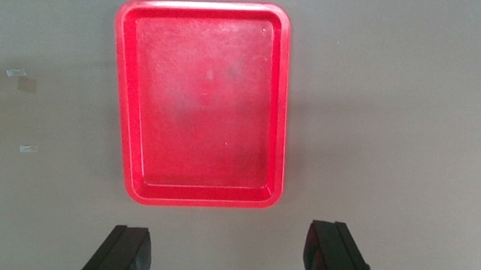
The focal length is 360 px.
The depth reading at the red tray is 57.4 cm.
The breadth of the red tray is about 26.4 cm.
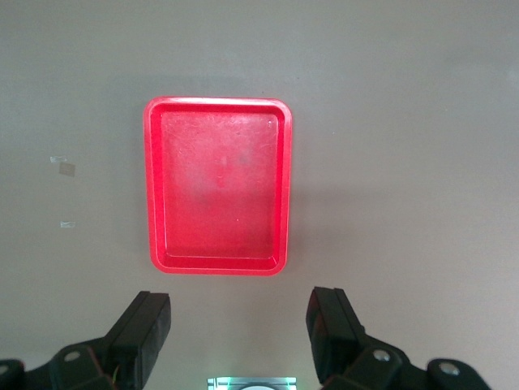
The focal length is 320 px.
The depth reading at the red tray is 59.3 cm.
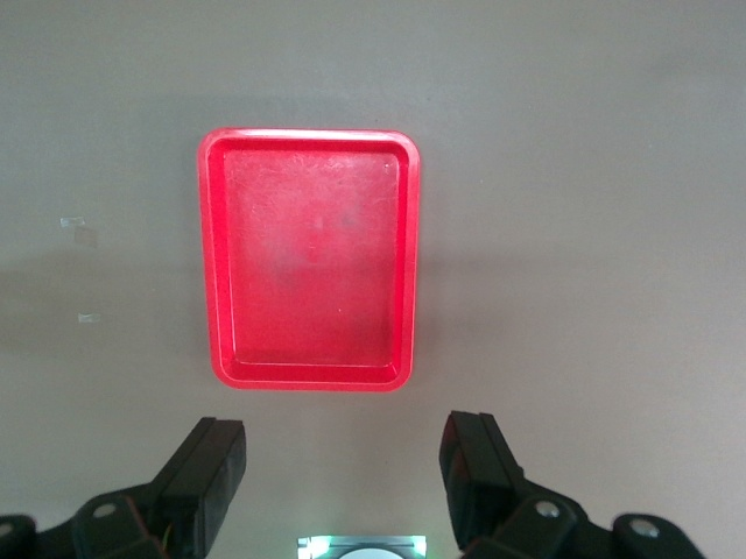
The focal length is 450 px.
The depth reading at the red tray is 57.3 cm.
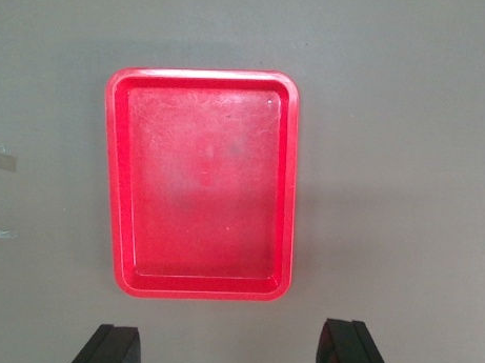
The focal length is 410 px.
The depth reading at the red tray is 59.2 cm.
